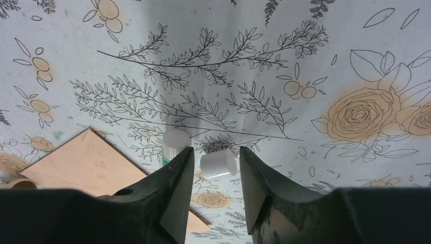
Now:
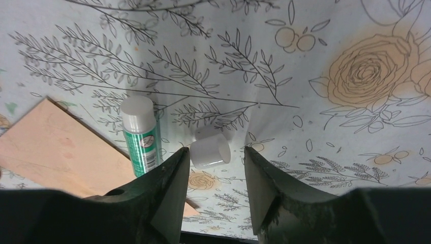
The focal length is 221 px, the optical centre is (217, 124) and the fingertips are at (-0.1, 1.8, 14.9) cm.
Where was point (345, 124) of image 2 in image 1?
[343, 155]
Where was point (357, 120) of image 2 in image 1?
[352, 151]
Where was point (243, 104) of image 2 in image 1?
[255, 137]
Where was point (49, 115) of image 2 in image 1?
[89, 142]
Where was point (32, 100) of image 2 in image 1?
[76, 130]
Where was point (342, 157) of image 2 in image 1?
[341, 182]
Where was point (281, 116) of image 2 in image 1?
[288, 147]
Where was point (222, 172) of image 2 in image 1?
[234, 192]
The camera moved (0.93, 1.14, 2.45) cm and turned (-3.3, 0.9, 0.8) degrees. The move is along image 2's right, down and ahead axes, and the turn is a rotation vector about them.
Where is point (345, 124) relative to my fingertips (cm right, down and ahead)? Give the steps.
Same point in image 1: (343, 155)
Lens distortion: small
Without the rotation = (343, 155) rotated by (3.3, -0.9, -0.8) degrees = (338, 140)
Parallax in y = 140 - 124 = 16 px
Pixels from centre = 140 - 124 = 16 px
Depth = (focal length * move down - pixels from centre * move ahead) / parallax = (221 * 1.14 - 16 * 2.45) / 16 = (251.94 - 39.2) / 16 = 212.74 / 16 = 13.3 cm
Right of the camera = (x - centre x) * depth / focal length = (345 - 217) * 13.3 / 221 = 7.7 cm
Down from the camera = (y - centre y) * depth / focal length = (124 - 124) * 13.3 / 221 = 0.0 cm
Offset = (right, down, depth) - fingertips = (7.7, 0.0, 13.3) - (-0.1, 1.8, 14.9) = (7.8, -1.8, -1.6) cm
Between the fingers? no
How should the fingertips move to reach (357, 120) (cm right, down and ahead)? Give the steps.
Same point in image 1: (352, 151)
Lens distortion: small
Without the rotation = (352, 151) rotated by (3.3, -0.9, -0.8) degrees = (347, 136)
Parallax in y = 136 - 120 = 16 px
Pixels from centre = 136 - 124 = 12 px
Depth = (focal length * move down - pixels from centre * move ahead) / parallax = (221 * 1.14 - 12 * 2.45) / 16 = (251.94 - 29.4) / 16 = 222.54 / 16 = 13.9 cm
Right of the camera = (x - centre x) * depth / focal length = (357 - 217) * 13.9 / 221 = 8.8 cm
Down from the camera = (y - centre y) * depth / focal length = (120 - 124) * 13.9 / 221 = -0.3 cm
Offset = (right, down, depth) - fingertips = (8.8, -0.3, 13.9) - (-0.1, 1.8, 14.9) = (8.9, -2.1, -1.0) cm
Between the fingers? no
